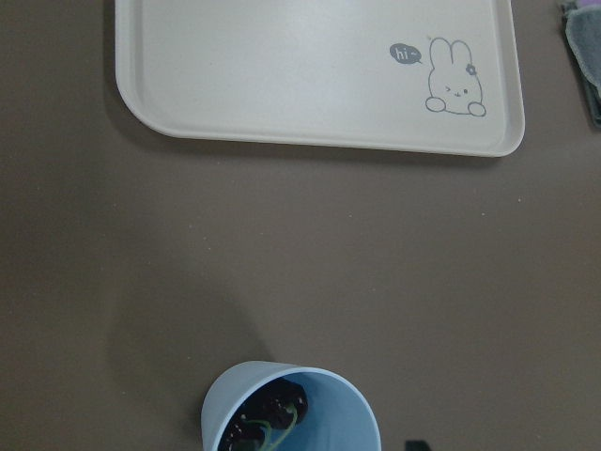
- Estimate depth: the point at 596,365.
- around 37.0 centimetres
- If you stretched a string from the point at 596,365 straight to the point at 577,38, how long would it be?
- around 29.4 centimetres
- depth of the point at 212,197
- around 26.4 centimetres
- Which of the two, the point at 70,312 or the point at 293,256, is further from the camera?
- the point at 293,256
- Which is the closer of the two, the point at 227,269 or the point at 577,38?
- the point at 227,269
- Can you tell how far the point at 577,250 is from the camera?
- around 37.7 centimetres
